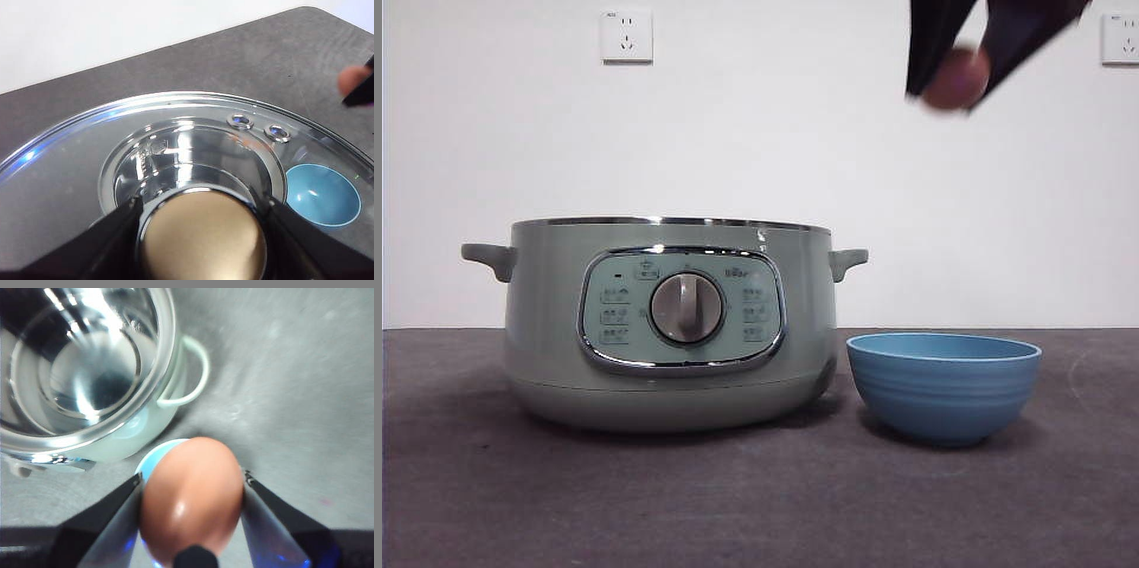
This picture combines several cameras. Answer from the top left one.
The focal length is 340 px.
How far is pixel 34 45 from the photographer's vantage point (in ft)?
2.539

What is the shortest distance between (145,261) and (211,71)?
0.805 meters

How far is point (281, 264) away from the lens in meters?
0.103

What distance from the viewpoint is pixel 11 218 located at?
176 mm

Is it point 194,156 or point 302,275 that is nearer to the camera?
point 302,275

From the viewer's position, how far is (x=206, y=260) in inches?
3.78

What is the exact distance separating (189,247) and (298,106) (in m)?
0.719

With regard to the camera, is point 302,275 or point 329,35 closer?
point 302,275

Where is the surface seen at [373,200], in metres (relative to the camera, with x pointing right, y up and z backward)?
(0.093, -0.030, -0.171)

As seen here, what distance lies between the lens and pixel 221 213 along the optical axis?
10.6 cm

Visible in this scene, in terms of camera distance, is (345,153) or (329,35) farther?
(329,35)

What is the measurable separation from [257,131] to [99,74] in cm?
73.6

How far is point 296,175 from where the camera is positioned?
56.3 centimetres

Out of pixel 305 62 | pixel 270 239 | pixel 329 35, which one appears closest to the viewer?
pixel 270 239

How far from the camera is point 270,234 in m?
0.110

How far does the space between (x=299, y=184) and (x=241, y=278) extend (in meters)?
0.502

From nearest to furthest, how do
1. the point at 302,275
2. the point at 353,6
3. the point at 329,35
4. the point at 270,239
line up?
the point at 302,275 < the point at 270,239 < the point at 329,35 < the point at 353,6

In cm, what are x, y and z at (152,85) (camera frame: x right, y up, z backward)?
(-8.2, 13.0, -82.8)

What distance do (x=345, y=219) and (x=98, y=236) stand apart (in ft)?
1.616

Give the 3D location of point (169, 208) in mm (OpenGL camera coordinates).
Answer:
(-5, -21, -107)

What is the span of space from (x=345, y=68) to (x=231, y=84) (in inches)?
12.11

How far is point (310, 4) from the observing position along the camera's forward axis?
46.77 inches

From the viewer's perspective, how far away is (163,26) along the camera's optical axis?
0.924 m
